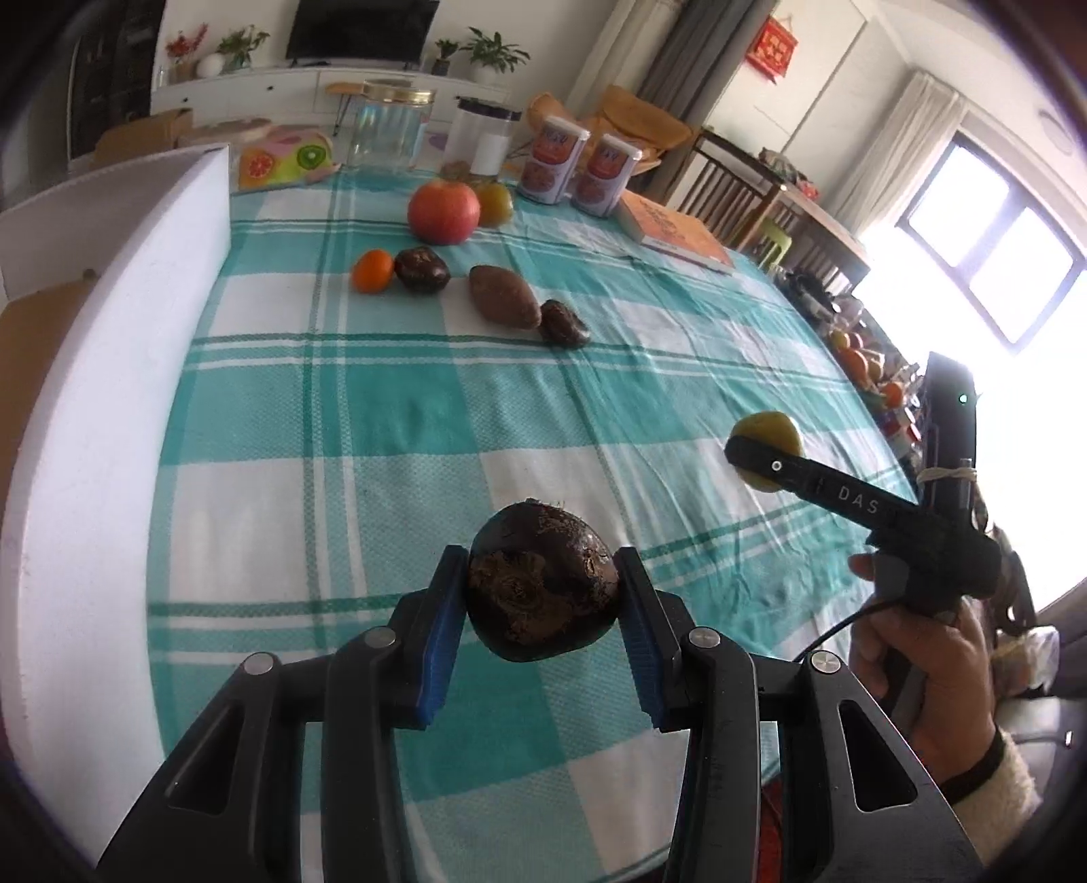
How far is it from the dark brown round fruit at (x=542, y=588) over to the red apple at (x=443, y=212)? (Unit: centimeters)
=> Around 34.2 centimeters, point to point.
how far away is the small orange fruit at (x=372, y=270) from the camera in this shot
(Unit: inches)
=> About 10.6 inches.
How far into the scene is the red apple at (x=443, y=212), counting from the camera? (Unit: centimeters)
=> Estimated at 32.0 centimeters.
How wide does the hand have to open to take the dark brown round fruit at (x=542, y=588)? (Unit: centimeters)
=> It's about 3.7 centimeters across.
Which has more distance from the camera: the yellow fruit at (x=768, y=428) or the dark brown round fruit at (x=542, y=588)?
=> The yellow fruit is farther.
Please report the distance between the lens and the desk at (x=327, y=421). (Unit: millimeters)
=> I'd estimate 215 millimeters.
